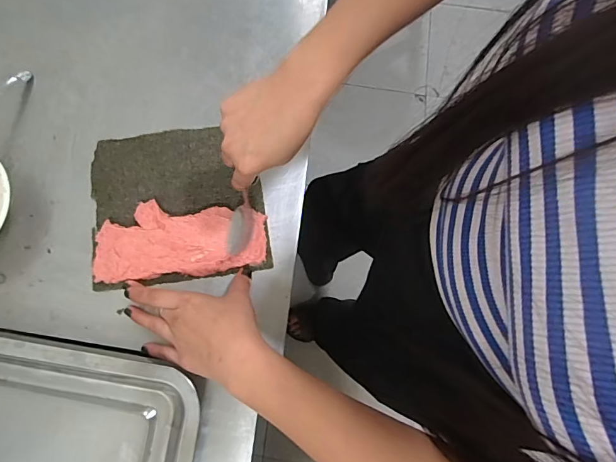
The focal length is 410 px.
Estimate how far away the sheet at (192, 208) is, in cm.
46.2
